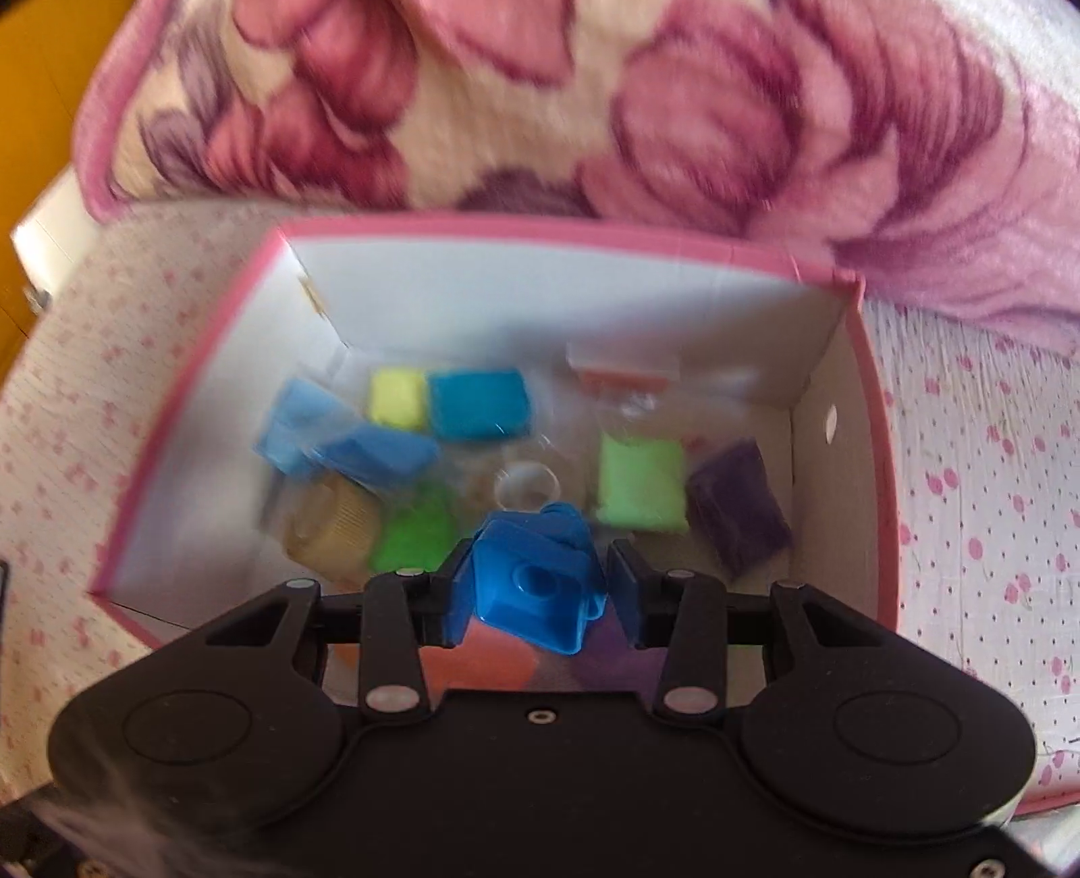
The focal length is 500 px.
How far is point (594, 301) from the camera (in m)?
0.217
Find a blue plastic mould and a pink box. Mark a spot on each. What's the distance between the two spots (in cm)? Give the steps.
Blue plastic mould: pixel (534, 591), depth ≈ 12.4 cm
Pink box: pixel (878, 433), depth ≈ 14.1 cm
Gap across the image ≈ 12.1 cm
Depth gap = 14.1 - 12.4 = 1.7 cm
Distance = √(gap across the image² + depth gap²) = √(12.1² + 1.7²) = 12.2 cm
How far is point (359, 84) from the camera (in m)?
0.275
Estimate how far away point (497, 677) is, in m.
0.187
